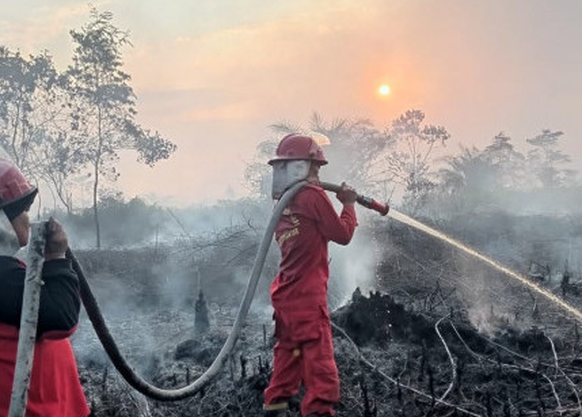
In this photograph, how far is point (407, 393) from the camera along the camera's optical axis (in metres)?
5.04

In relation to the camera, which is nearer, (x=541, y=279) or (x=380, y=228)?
(x=541, y=279)

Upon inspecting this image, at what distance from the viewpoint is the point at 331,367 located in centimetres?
414

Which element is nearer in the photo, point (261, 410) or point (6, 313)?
point (6, 313)

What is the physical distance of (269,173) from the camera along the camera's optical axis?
24536mm

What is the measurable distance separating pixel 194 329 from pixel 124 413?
353cm

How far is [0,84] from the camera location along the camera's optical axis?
18487 mm

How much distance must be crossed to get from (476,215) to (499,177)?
832 cm

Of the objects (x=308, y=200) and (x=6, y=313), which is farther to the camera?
(x=308, y=200)

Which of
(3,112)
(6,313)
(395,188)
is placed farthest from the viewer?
(395,188)

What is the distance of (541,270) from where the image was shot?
12.2 meters

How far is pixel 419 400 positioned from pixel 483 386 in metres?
0.64

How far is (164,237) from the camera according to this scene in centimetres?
2050

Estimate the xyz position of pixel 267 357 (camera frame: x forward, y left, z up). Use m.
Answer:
(6.27, 0.23, -1.54)

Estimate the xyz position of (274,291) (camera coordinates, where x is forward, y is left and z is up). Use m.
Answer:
(4.47, 0.11, -0.61)

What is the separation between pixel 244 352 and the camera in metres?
6.61

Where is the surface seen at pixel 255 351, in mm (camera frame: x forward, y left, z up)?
(6655, 375, -1553)

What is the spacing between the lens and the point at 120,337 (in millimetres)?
8356

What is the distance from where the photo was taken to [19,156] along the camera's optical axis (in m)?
18.8

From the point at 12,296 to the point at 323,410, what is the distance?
230 centimetres

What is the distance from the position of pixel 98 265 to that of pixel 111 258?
0.64 metres

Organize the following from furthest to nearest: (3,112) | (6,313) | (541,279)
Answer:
(3,112)
(541,279)
(6,313)

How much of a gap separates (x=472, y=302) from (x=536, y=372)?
4.76 meters
